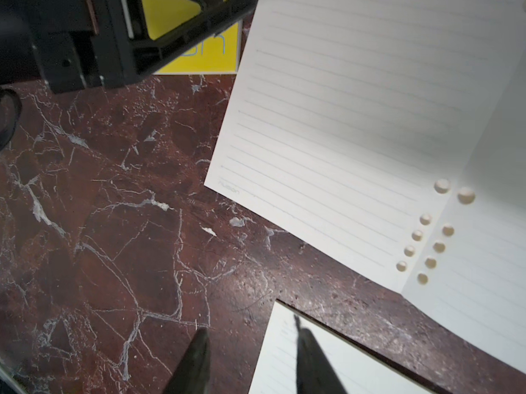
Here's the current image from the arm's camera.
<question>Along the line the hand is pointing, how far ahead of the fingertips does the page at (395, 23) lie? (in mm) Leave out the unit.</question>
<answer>116</answer>
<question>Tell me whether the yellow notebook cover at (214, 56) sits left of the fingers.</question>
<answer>Yes</answer>
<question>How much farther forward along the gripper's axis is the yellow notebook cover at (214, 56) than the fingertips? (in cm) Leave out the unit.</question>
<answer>16.0</answer>
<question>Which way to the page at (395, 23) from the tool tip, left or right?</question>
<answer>right</answer>
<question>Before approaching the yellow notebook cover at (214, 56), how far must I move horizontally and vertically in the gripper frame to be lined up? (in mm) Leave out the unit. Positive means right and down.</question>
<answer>[-29, -71]</answer>
